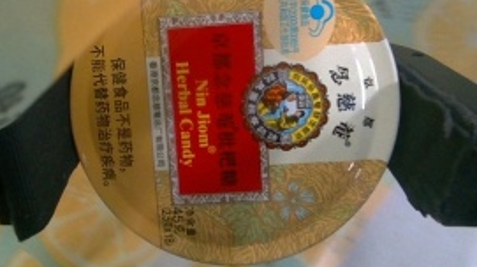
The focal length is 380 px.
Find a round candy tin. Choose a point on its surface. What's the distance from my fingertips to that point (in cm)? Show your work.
Where the fingertips would meet: pixel (215, 83), depth: about 10.8 cm
Round candy tin: pixel (236, 79), depth: about 7.1 cm
Ahead = object depth - fingertip depth = 7.1 - 10.8 = -3.7 cm
Right of the fingertips: about 0.2 cm
Down from the fingertips: about 0.1 cm
Straight-line distance = sqrt(ahead^2 + right^2 + down^2) = sqrt((-3.7)^2 + 0.2^2 + 0.1^2) = 3.7 cm
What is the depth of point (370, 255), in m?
0.137
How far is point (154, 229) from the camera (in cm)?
7.3
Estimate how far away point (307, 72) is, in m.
0.070
